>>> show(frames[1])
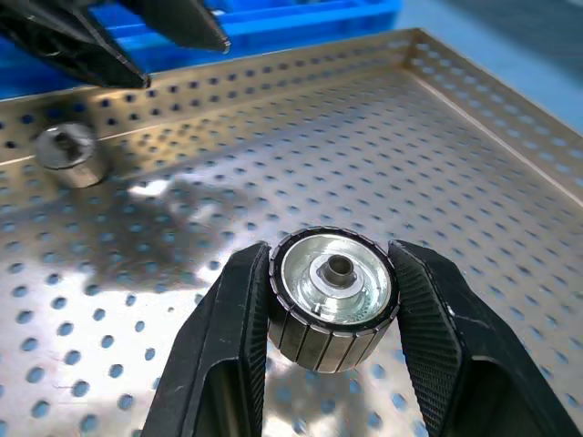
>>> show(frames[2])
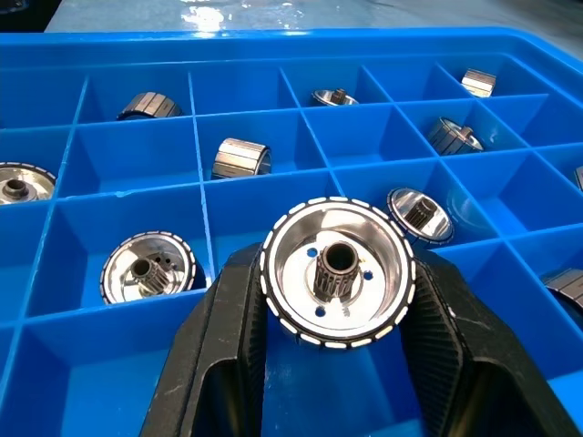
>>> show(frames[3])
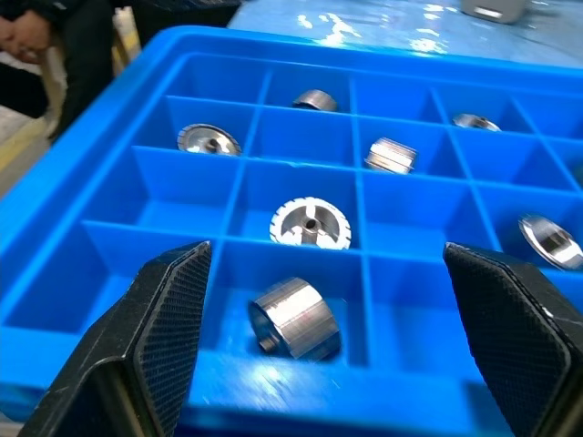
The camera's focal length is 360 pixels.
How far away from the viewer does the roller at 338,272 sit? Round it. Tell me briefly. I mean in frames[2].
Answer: Roughly 0.08 metres from the viewpoint.
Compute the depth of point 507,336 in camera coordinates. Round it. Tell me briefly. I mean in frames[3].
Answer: About 0.07 metres from the camera.
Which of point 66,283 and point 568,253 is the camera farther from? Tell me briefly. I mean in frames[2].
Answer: It's point 568,253.
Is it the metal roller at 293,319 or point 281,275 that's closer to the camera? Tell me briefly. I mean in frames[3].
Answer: the metal roller at 293,319
